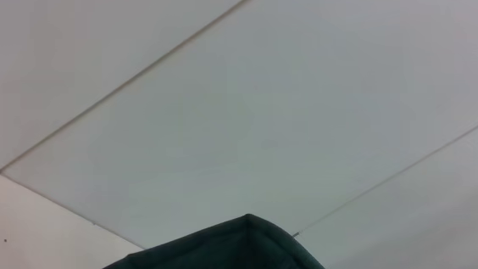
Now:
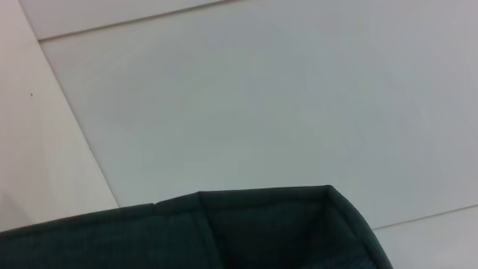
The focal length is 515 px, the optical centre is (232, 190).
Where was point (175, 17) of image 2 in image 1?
[107, 103]
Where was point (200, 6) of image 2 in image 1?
[125, 84]
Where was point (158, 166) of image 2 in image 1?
[162, 211]
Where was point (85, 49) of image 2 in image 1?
[42, 160]
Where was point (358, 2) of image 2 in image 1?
[283, 10]
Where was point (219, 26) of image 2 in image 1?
[153, 91]
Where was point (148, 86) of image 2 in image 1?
[116, 161]
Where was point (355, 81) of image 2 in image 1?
[317, 72]
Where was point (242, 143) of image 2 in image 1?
[231, 164]
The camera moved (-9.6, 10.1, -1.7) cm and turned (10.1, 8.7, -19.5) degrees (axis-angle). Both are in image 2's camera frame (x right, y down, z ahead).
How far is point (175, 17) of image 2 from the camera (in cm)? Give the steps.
Same point in image 1: (107, 103)
Lens distortion: small
Without the rotation = (107, 103) rotated by (-10.1, -8.7, 19.5) degrees = (48, 140)
Shift in x = 48 - 175 = -127 px
Pixels from centre = 48 - 232 = -184 px
Depth = (focal length × move right - pixels from centre × move ahead) / shift = (515 × (-9.6) - (-184) × (-1.7)) / (-127) = (-4944 - 312.8) / (-127) = -5256.8 / (-127) = 41.4 cm
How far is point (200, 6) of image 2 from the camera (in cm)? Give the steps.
Same point in image 1: (125, 84)
Lens distortion: small
Without the rotation = (125, 84) rotated by (-10.1, -8.7, 19.5) degrees = (73, 129)
Shift in x = 73 - 200 = -127 px
Pixels from centre = 73 - 232 = -159 px
Depth = (focal length × move right - pixels from centre × move ahead) / shift = (515 × (-9.6) - (-159) × (-1.7)) / (-127) = (-4944 - 270.3) / (-127) = -5214.3 / (-127) = 41.1 cm
